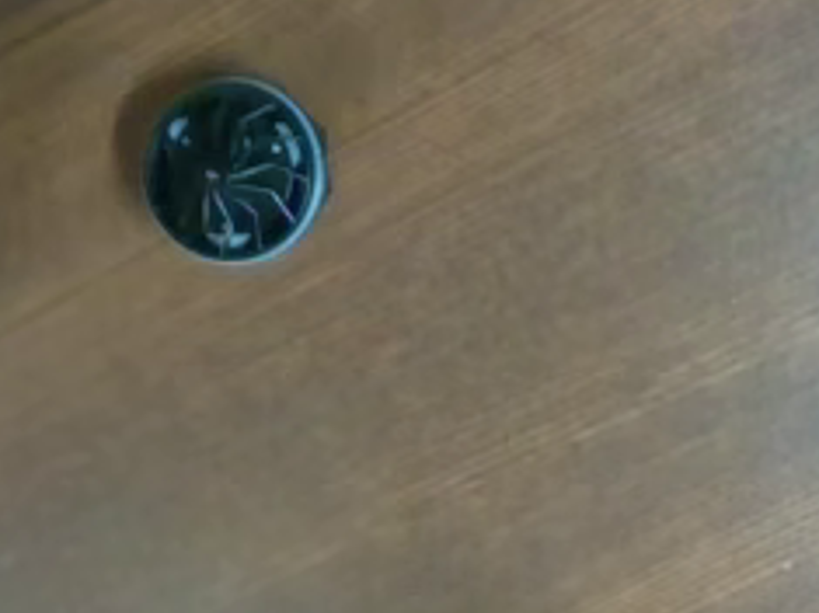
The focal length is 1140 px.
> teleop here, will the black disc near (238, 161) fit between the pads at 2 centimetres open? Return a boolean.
False
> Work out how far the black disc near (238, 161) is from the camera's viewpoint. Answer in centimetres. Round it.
32
